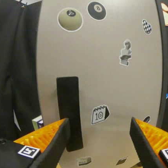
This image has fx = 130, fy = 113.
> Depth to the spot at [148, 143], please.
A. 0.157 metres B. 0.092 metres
B
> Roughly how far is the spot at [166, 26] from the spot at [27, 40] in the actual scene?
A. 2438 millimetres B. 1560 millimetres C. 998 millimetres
C
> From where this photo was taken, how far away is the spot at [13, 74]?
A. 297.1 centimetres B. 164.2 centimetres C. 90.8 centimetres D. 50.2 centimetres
C
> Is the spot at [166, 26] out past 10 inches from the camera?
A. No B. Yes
B
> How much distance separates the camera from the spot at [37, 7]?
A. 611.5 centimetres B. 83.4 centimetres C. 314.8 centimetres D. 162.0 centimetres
B
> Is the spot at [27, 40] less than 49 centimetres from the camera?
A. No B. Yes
A
